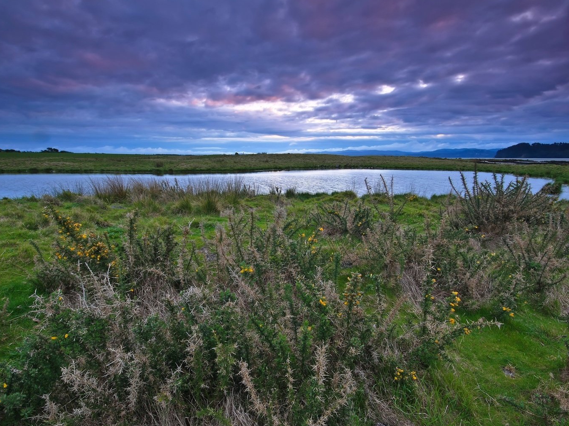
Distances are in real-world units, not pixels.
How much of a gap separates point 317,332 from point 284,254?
1.48m

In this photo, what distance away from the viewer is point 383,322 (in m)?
2.60

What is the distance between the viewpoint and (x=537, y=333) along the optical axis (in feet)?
9.76

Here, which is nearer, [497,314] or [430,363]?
[430,363]

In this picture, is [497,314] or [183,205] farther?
[183,205]

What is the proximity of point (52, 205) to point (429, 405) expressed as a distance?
4.24 m

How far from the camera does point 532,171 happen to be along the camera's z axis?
1284 inches

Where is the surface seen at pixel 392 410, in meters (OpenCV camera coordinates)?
(0.80, 1.47, 2.07)

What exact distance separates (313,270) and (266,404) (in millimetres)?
1880

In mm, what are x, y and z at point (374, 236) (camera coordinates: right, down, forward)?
(1463, 389, 4505)

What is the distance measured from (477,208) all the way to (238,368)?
660 cm

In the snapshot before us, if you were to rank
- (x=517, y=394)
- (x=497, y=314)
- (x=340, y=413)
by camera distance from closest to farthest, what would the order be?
(x=340, y=413), (x=517, y=394), (x=497, y=314)

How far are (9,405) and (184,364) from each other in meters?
0.99

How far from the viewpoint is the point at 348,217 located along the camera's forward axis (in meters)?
5.72

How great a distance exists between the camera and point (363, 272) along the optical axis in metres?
4.03

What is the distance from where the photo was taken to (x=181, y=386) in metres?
1.91

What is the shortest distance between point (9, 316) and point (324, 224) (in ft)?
17.5

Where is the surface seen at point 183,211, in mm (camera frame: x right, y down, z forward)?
(-3442, -65, 9327)

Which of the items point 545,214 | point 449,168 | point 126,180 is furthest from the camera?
point 449,168

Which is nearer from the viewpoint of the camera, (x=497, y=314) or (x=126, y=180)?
(x=497, y=314)

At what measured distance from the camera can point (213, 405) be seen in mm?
2040

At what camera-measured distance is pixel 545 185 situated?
6.63 meters

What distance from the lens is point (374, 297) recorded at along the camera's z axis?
3.47 m
